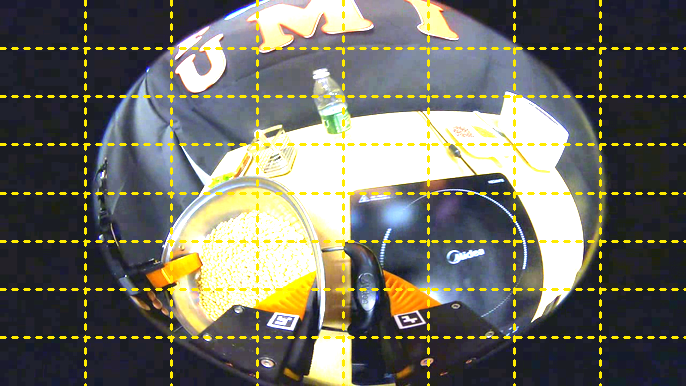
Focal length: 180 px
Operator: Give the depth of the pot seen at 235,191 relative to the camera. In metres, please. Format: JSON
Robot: {"answer_m": 0.199}
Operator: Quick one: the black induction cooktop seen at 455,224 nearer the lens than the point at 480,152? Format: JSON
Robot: {"answer": true}
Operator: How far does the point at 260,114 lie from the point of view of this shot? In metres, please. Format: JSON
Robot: {"answer_m": 0.533}
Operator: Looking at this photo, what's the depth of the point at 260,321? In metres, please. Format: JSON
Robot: {"answer_m": 0.061}
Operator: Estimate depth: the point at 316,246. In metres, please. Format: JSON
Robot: {"answer_m": 0.120}
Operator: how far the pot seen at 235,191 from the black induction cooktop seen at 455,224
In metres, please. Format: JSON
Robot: {"answer_m": 0.276}
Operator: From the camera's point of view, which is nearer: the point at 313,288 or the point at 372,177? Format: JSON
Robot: {"answer": "point at 313,288"}
